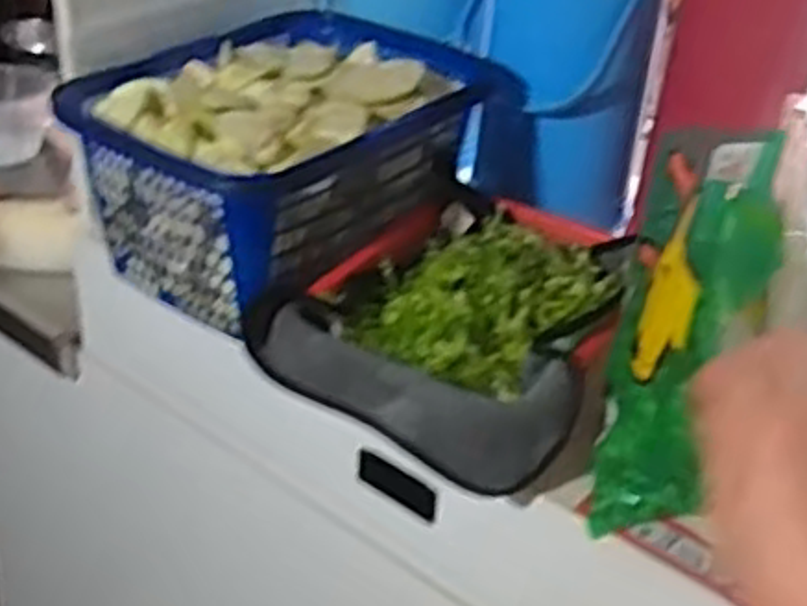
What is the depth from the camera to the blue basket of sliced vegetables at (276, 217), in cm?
91.8
